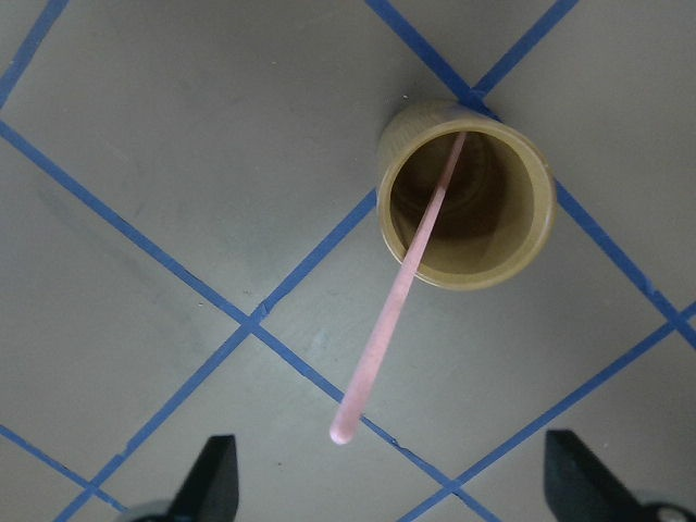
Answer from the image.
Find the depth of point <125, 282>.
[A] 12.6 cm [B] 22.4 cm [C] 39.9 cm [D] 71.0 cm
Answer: [C] 39.9 cm
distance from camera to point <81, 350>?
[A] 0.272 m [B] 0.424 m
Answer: [B] 0.424 m
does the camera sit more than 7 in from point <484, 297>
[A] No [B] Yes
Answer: [B] Yes
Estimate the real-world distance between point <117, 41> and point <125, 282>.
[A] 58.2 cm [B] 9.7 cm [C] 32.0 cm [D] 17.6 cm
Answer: [D] 17.6 cm
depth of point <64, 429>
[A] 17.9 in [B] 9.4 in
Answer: [A] 17.9 in
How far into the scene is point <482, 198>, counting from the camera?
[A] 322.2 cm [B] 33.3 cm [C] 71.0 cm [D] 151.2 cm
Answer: [B] 33.3 cm
